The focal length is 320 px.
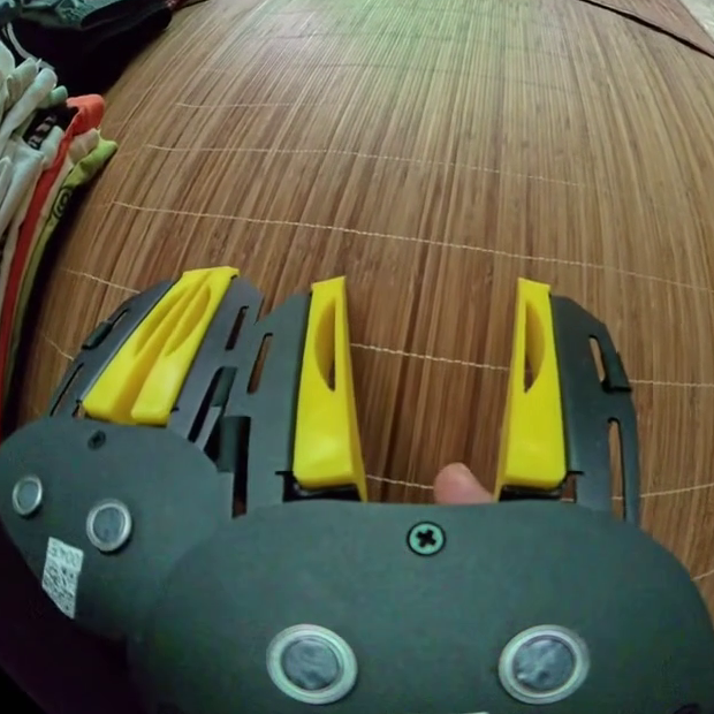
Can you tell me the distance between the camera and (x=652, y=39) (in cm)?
16.6

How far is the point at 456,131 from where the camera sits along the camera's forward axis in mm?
208

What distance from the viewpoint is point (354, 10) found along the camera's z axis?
0.258 metres

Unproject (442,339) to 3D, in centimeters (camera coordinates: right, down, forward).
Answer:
(5.2, -1.0, 19.2)

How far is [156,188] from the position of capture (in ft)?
0.867

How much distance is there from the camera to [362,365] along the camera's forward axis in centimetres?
20.0

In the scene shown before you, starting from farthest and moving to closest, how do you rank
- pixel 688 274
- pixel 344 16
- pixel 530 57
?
pixel 344 16 → pixel 530 57 → pixel 688 274

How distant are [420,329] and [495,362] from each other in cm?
5.0

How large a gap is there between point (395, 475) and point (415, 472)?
1.2cm

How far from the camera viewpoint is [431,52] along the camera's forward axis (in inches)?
8.91

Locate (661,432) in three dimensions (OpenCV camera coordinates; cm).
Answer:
(19.4, 6.3, 14.9)

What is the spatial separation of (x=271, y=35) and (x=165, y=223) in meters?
0.290

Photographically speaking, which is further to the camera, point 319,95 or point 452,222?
point 319,95

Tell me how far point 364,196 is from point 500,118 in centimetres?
14.1

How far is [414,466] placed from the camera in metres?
0.186

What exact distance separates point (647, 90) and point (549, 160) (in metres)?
0.215

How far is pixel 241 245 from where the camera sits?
0.760 feet

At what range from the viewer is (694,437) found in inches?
5.53

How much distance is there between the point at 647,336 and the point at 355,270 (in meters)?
0.209

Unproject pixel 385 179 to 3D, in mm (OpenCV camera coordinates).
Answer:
(17, -131, 215)

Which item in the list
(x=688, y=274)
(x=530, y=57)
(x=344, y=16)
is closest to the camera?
(x=688, y=274)

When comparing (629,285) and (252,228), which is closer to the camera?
(629,285)
